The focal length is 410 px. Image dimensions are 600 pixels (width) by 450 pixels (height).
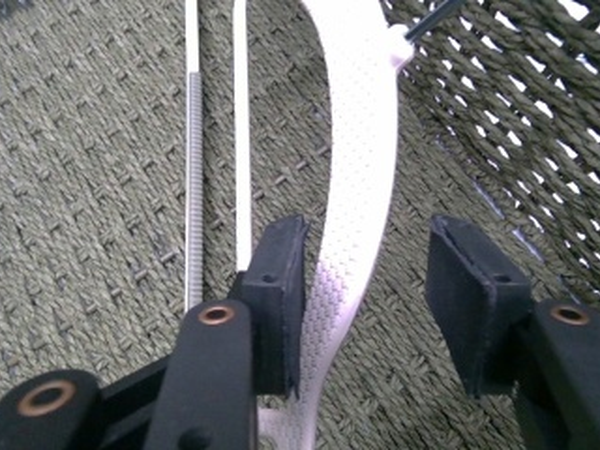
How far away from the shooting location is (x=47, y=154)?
209mm

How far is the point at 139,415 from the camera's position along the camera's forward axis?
6.4cm

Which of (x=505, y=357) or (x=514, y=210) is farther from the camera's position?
(x=514, y=210)

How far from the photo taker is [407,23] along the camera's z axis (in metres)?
0.16

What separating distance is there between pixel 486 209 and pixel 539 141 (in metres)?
0.05

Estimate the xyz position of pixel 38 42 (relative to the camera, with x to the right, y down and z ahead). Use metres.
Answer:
(-0.144, -0.101, 0.232)

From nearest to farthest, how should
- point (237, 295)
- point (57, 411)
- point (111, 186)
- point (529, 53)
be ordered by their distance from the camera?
point (57, 411), point (237, 295), point (529, 53), point (111, 186)

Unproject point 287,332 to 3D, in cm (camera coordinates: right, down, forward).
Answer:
(-0.2, 2.0, 7.5)

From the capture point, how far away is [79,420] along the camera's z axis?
0.05m

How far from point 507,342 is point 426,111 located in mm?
141

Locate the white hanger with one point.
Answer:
[353,188]

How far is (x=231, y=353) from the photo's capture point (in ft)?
0.20

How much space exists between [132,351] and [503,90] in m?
0.18

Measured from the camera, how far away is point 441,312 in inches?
3.56

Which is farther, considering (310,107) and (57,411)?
(310,107)

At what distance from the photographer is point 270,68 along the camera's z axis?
20.9cm

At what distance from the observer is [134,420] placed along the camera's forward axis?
0.207ft

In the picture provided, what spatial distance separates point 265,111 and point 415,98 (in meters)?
0.07
